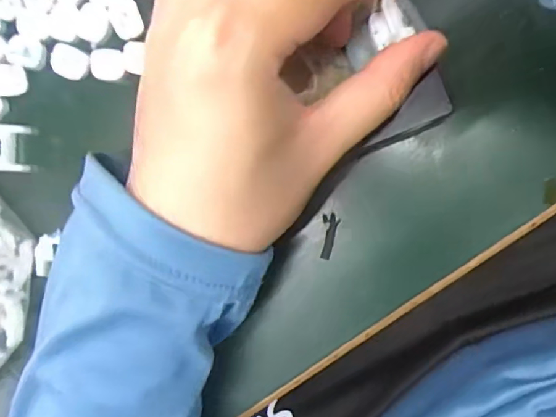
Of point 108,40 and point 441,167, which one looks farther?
point 441,167

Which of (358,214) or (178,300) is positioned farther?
(358,214)

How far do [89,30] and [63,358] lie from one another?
0.469 feet

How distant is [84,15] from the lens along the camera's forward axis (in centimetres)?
22.6

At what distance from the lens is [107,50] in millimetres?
229

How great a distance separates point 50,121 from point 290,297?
0.468ft

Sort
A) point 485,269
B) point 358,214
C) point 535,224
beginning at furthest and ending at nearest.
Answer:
point 485,269, point 358,214, point 535,224

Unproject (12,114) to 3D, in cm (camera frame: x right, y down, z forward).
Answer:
(-12.6, -4.5, 24.2)

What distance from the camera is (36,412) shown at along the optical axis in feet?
0.63

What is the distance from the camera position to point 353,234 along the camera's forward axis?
0.29 m

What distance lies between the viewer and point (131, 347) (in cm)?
16.5

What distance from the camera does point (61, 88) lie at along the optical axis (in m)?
0.23

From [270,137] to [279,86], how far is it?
0.049 ft

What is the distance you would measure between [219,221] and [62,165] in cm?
12.2

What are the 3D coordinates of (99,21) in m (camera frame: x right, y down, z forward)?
(-0.080, -0.084, 0.225)

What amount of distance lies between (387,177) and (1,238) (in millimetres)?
205

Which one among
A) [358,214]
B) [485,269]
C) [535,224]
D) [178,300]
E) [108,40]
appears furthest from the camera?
[485,269]

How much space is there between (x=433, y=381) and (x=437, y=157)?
0.498 feet

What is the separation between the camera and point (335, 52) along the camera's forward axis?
0.19m

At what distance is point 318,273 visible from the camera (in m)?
0.26

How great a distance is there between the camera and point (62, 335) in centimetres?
17.0

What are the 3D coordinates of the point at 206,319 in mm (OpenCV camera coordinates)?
(-24, 37, 166)

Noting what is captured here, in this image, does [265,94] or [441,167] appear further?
[441,167]
